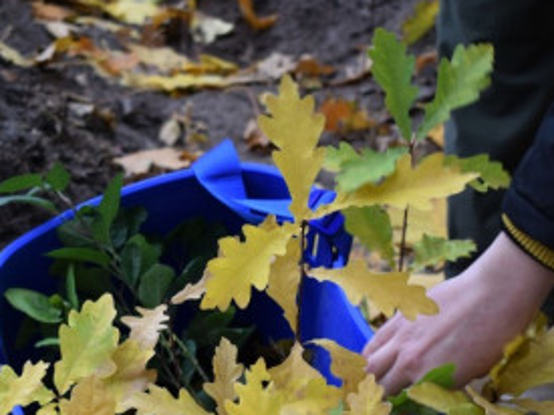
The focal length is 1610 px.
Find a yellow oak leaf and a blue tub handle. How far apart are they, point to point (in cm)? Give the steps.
Yellow oak leaf: pixel (407, 186), depth ≈ 100.7 cm
Blue tub handle: pixel (258, 208), depth ≈ 131.3 cm
Gap in the image plane ≈ 9.4 cm
Depth gap = 131.3 - 100.7 = 30.6 cm
Total distance = √(gap in the image plane² + depth gap²) = √(9.4² + 30.6²) = 32.0 cm
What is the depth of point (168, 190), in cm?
147.0
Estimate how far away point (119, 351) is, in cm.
113.3
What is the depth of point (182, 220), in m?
1.50
